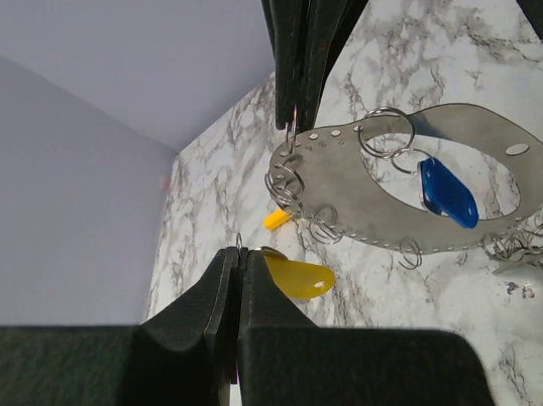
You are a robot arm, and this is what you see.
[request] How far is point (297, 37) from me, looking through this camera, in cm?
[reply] 15.2 cm.
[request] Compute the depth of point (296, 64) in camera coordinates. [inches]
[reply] 6.3 in.
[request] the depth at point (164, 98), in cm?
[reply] 85.4 cm.
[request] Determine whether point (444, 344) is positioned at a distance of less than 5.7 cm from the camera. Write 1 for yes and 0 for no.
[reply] 1
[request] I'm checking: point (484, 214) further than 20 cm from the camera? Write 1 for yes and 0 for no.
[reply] 1
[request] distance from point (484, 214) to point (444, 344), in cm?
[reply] 35.8 cm.
